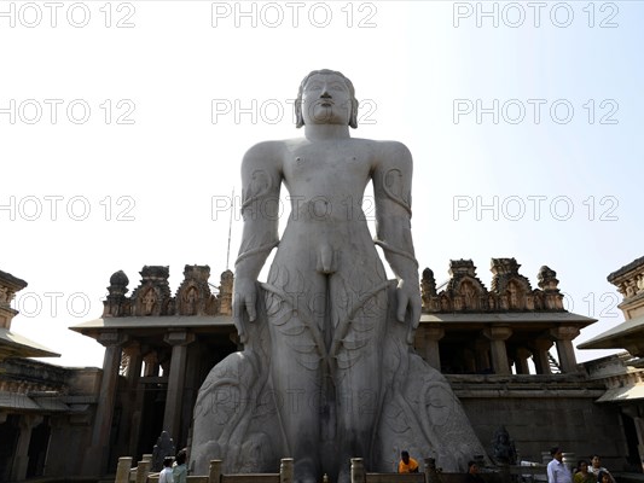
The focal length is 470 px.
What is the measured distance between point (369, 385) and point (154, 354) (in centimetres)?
2087

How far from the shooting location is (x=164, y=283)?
2184 centimetres

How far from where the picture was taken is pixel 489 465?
7.66m

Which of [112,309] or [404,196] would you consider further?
[112,309]

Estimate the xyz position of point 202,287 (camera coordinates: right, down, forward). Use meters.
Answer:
(-5.26, 2.04, 20.97)

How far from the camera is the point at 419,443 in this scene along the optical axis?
796cm

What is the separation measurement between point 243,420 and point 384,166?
5.73 metres

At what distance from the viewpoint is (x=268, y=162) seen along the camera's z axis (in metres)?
10.0

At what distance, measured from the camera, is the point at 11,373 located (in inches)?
607

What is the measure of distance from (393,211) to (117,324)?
14238mm

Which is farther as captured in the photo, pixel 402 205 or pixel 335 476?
pixel 402 205

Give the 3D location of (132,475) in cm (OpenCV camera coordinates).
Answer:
(-303, 373, 763)

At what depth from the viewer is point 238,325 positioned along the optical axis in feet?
30.3

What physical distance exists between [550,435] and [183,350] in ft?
44.9

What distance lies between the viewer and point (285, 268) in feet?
30.2

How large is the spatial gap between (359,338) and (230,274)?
1365cm

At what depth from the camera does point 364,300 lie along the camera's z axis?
8.93 m

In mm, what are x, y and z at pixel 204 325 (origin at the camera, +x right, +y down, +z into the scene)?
(-4658, 3337, 18956)

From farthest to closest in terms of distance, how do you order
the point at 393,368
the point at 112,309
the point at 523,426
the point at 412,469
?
the point at 112,309 > the point at 523,426 > the point at 393,368 > the point at 412,469

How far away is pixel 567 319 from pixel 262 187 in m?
15.8

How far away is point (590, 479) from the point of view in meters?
7.00

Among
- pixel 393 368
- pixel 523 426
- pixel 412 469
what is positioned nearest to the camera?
pixel 412 469

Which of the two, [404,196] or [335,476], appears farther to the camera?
[404,196]
